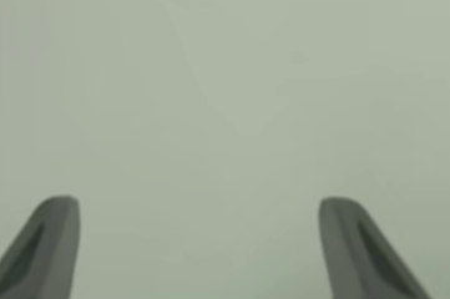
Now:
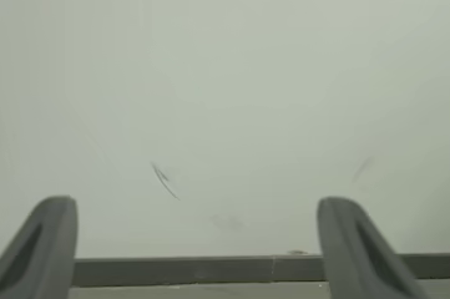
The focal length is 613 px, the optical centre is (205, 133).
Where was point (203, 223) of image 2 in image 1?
out of view
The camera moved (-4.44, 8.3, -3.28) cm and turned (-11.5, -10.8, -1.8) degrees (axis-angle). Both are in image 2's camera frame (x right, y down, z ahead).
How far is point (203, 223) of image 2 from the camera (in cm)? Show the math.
Same point in image 1: out of view, so can't triangulate
Depth ≈ 82.9 cm
